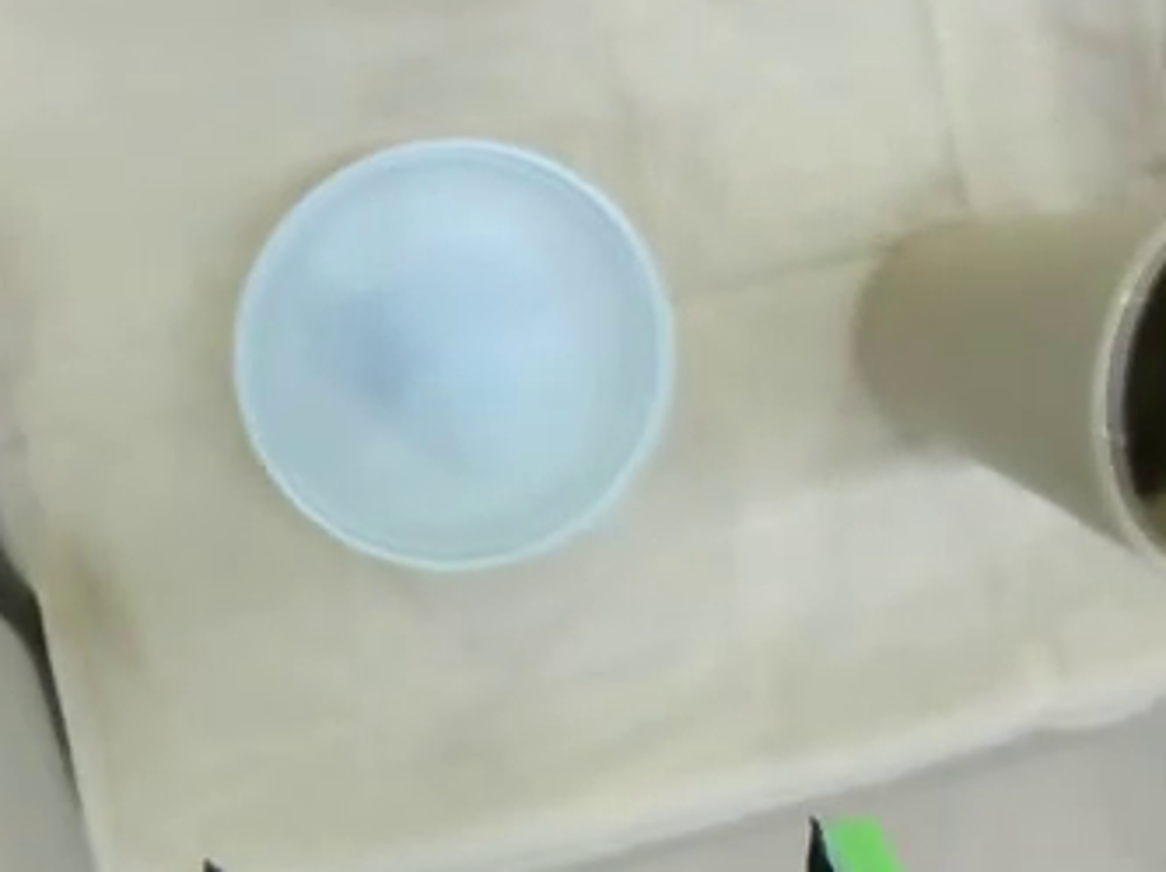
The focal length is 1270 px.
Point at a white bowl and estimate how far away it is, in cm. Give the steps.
Location: (453, 355)
Edge pixels: (236, 355), (670, 355)
Apparent size = 670 - 236 = 434 px
True size: about 12.8 cm
Distance from the camera = focal length * true size / apparent size = 1270 * 12.8 / 434 = 37.5 cm
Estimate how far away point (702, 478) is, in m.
0.407
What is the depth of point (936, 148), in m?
0.404
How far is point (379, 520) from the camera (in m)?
0.376
